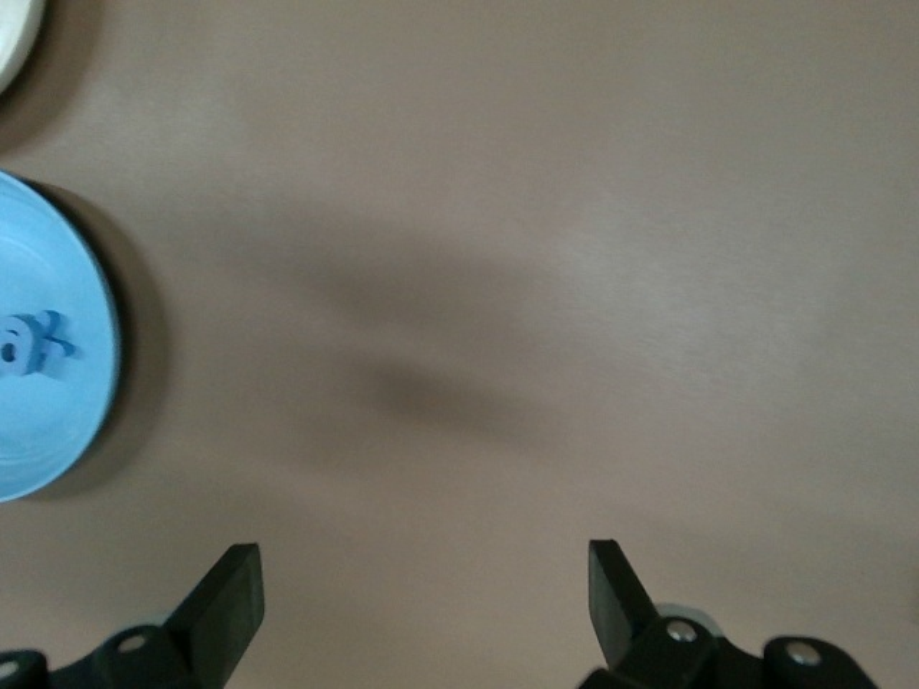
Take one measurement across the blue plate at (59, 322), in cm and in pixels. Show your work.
Actual size ≈ 14.9 cm
Edge pixels: (59, 213), (59, 475)
Size in pixels = 475 − 213 = 262 px
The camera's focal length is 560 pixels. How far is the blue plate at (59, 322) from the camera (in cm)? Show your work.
Distance = focal length × actual size / size in pixels = 560 × 14.9 / 262 = 31.8 cm
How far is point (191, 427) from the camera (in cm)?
33.0
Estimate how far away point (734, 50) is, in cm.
27.3
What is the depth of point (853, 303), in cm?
28.2
